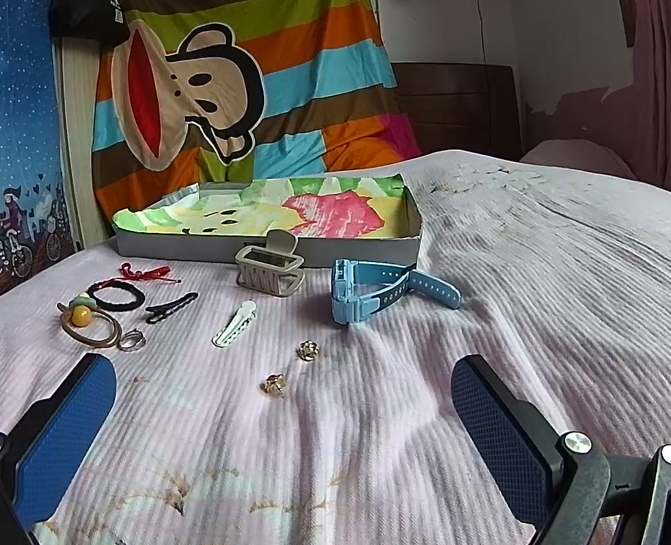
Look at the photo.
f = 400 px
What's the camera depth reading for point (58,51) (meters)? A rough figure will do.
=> About 1.0 metres.
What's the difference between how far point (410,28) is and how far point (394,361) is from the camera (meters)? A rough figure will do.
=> That's about 1.4 metres.
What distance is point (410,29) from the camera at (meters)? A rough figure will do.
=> I'd say 1.6 metres.
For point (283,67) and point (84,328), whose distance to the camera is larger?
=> Point (283,67) is the more distant one.
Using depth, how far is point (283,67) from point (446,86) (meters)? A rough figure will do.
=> About 0.8 metres.
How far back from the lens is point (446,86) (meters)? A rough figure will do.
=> It's about 1.7 metres away.
